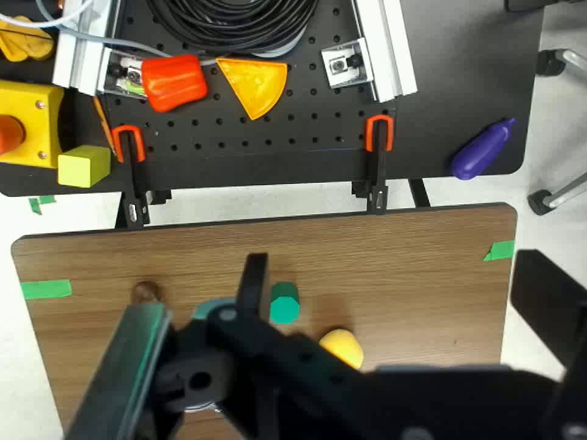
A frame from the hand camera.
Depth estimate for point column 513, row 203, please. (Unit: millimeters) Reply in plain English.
Close to 1281 millimeters.

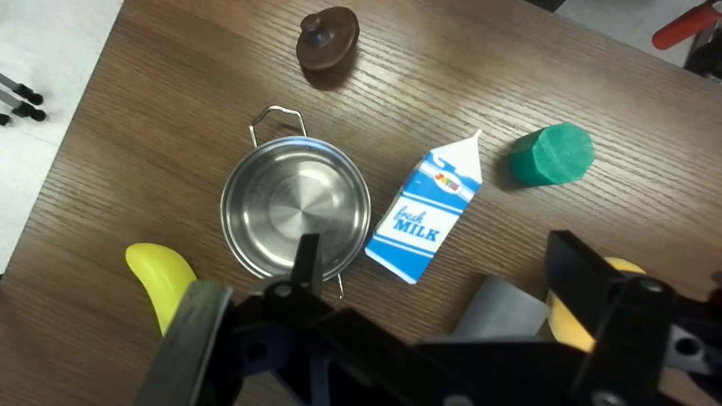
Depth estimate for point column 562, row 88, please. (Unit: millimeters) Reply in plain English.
Close to 305 millimeters.

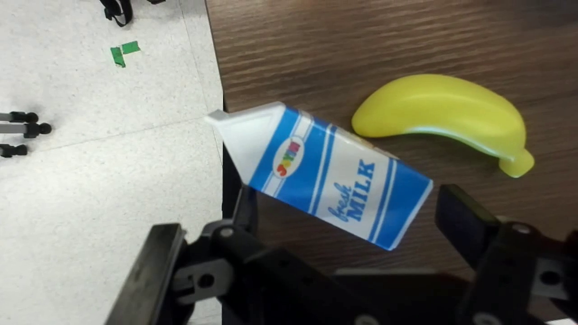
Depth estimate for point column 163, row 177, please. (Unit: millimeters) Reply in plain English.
Close to 939 millimeters.

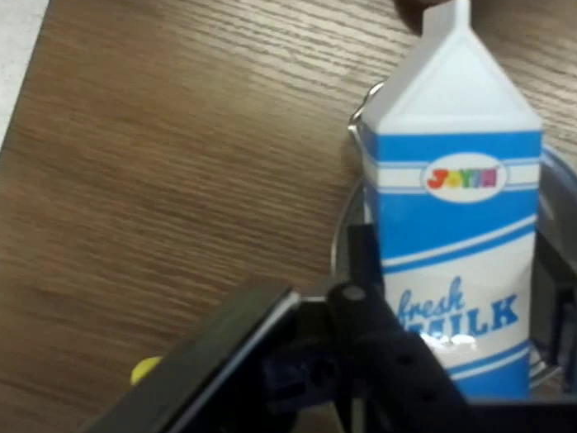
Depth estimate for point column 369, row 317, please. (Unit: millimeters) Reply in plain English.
Close to 116 millimeters.

